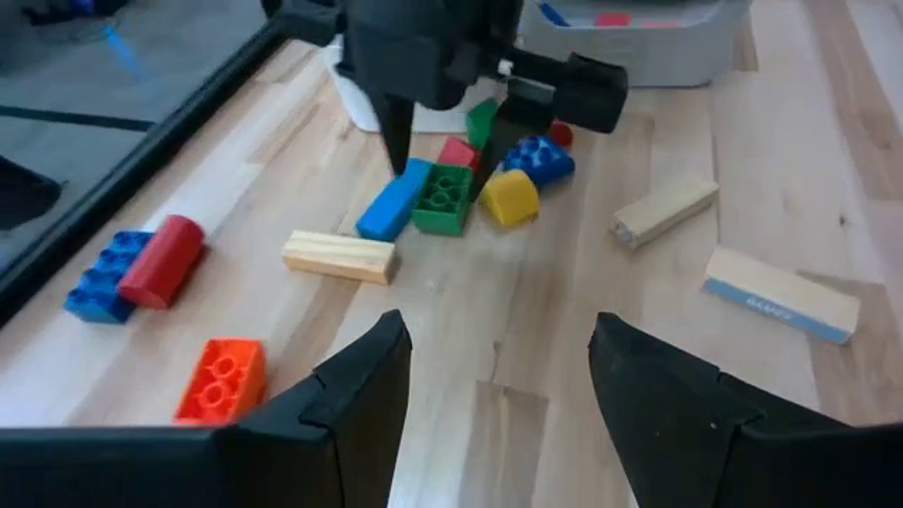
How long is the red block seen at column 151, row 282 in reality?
roughly 6.4 centimeters

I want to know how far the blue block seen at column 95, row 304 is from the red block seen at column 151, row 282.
roughly 3.8 centimeters

